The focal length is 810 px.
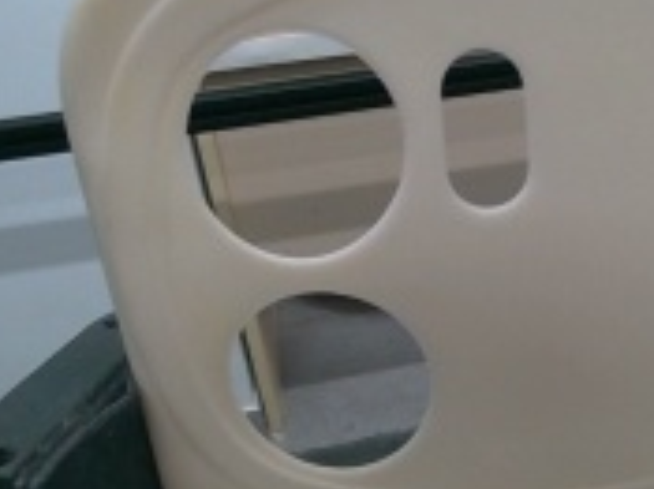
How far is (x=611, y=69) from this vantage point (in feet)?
0.199

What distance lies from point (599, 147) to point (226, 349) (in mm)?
37

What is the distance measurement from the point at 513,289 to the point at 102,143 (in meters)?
0.035

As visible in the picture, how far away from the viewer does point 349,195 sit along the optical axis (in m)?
1.394

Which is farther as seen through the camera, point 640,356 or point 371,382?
point 371,382

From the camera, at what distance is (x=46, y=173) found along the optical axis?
1.292 metres

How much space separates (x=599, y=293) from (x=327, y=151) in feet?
4.249

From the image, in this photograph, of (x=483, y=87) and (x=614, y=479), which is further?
(x=483, y=87)

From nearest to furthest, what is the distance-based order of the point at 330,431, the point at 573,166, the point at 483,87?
the point at 573,166
the point at 483,87
the point at 330,431

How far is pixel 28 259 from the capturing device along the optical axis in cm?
134.1

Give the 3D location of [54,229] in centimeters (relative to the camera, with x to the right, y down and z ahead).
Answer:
(-40.7, -2.0, 132.6)

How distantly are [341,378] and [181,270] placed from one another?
5.396 feet

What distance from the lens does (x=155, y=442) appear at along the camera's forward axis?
0.262 feet

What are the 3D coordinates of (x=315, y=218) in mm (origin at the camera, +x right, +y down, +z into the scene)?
(-12, -43, 1404)

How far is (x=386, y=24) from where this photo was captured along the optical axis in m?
0.063

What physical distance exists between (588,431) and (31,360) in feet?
4.726

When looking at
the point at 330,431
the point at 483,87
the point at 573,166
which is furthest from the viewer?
the point at 330,431

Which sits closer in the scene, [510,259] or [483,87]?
[510,259]

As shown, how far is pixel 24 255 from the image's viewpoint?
133.8 centimetres

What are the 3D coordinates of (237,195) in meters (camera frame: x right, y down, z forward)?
(-0.138, -0.078, 1.372)

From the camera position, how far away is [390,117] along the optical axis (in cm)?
133.8

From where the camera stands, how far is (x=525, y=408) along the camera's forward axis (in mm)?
72
